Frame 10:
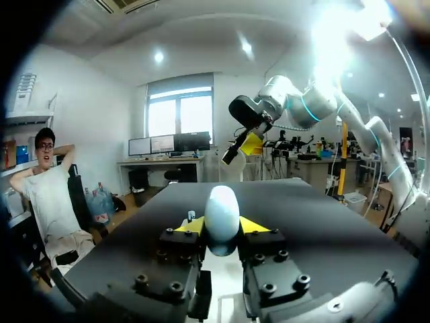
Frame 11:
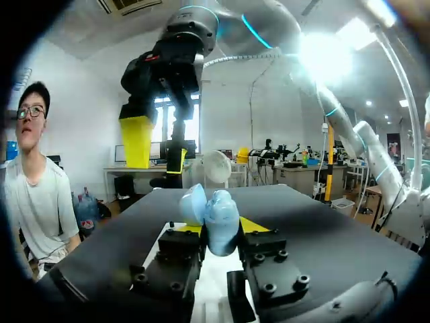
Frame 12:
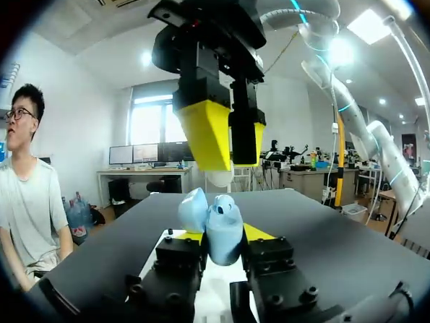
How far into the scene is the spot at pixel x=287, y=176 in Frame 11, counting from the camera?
148 centimeters.
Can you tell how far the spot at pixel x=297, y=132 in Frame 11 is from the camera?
270 centimeters.
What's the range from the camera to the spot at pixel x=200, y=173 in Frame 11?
268 centimeters.
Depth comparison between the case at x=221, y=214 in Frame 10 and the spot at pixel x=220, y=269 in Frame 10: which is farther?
The spot at pixel x=220, y=269 in Frame 10.
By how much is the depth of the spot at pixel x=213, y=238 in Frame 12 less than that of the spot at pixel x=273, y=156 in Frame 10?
208 centimeters.
